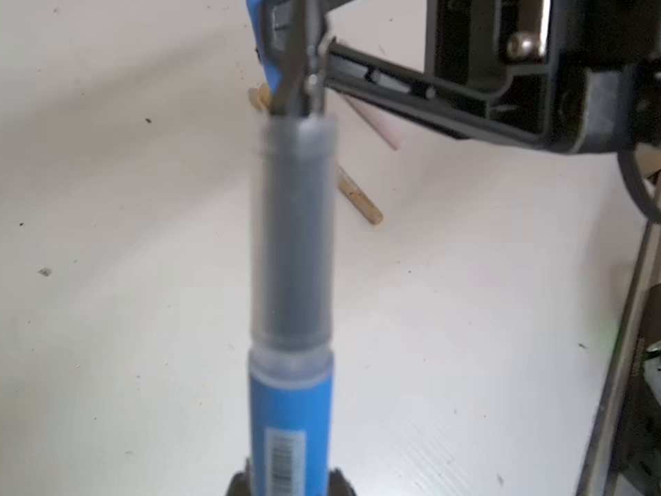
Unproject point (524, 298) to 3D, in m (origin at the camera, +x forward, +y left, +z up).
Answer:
(0.388, -0.152, -0.037)

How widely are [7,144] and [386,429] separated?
0.908ft

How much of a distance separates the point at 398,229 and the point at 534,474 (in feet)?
0.58

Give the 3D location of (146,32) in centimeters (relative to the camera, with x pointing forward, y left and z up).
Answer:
(34.8, 14.5, 15.8)

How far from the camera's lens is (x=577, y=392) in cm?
36.4

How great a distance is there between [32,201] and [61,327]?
74 millimetres

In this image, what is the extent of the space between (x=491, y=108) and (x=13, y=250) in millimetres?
241

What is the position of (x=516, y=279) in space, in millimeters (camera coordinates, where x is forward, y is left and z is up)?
(394, -149, -24)

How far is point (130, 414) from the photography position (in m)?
0.23

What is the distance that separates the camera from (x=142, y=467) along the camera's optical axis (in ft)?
0.71

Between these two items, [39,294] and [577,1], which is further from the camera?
[39,294]

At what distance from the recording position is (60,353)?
22.3cm

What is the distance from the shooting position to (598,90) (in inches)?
5.10

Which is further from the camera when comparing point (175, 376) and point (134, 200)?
point (134, 200)

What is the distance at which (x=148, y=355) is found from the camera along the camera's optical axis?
24.2 cm

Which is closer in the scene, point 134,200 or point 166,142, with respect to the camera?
point 134,200

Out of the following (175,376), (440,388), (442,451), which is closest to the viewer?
(175,376)

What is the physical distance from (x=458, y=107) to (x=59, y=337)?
0.21m

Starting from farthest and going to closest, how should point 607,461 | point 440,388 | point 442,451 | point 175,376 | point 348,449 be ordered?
point 607,461, point 440,388, point 442,451, point 348,449, point 175,376

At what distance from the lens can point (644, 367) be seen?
39.3 centimetres

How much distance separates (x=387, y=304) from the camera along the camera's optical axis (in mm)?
326

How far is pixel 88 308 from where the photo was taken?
23.8 centimetres

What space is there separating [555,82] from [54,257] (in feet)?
0.80
